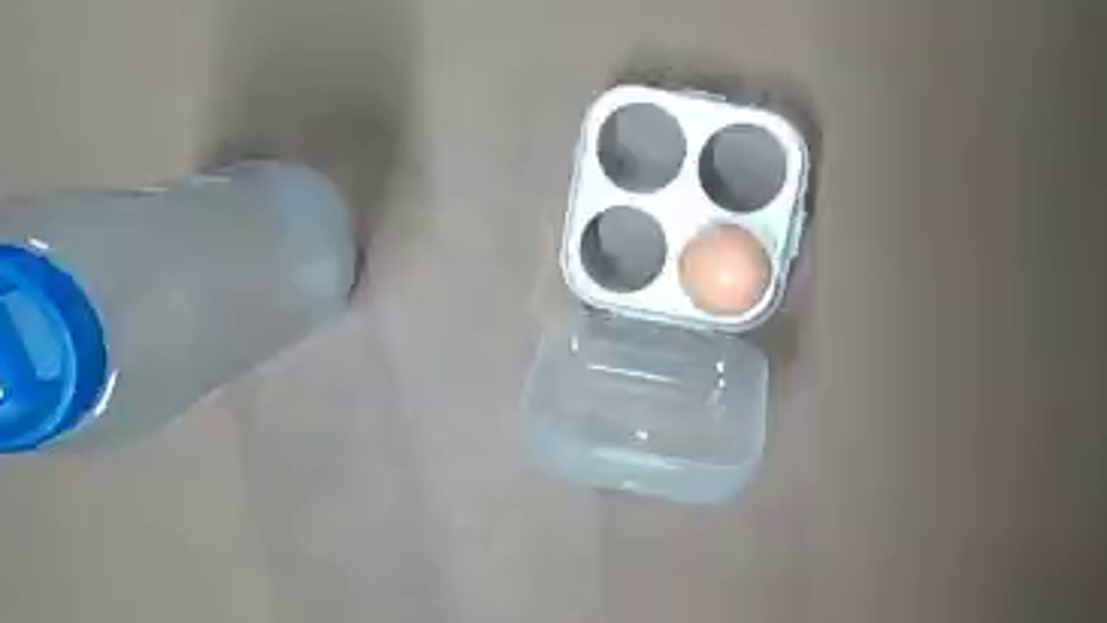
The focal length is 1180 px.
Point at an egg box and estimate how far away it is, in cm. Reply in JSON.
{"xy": [669, 164], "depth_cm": 55.1}
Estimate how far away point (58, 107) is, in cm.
56.4
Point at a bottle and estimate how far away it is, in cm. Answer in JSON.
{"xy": [77, 316], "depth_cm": 35.4}
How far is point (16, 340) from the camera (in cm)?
34.5
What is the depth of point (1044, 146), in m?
0.56
